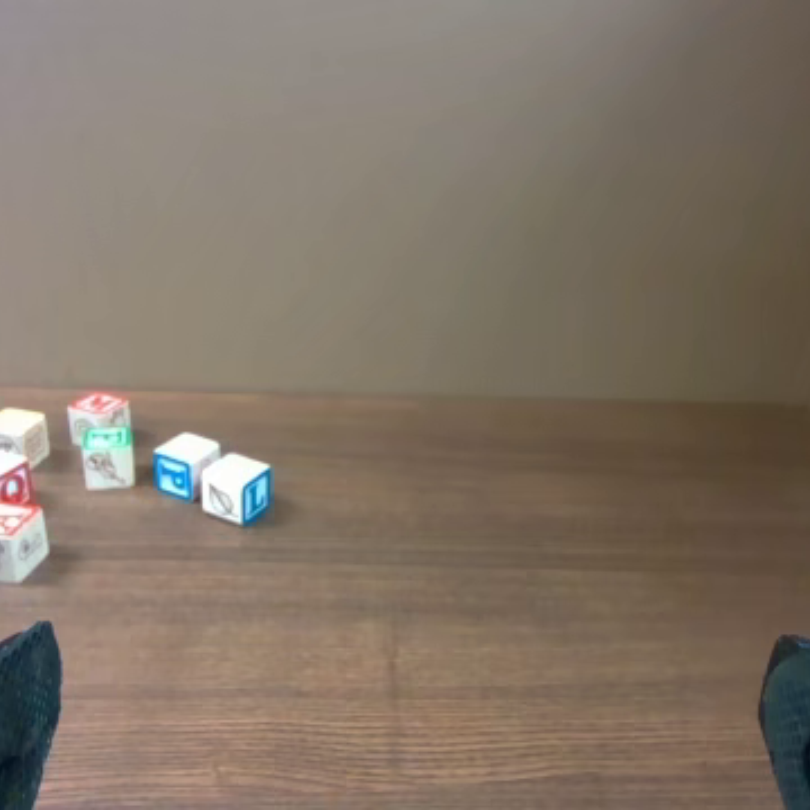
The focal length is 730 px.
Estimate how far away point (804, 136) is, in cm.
59.5
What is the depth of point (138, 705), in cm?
32.0
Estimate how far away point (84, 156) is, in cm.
53.0
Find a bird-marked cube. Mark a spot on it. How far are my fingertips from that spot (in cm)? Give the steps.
Where the fingertips would meet: at (409, 670), depth ≈ 9.5 cm
Bird-marked cube: at (235, 475), depth ≈ 44.7 cm
Ahead = object depth − fingertip depth = 44.7 − 9.5 = 35.2 cm
Right of the fingertips ≈ -10.7 cm
Down from the fingertips ≈ 1.0 cm
Straight-line distance = √(ahead² + right² + down²) = √(35.2² + (-10.7)² + 1.0²) = 36.8 cm
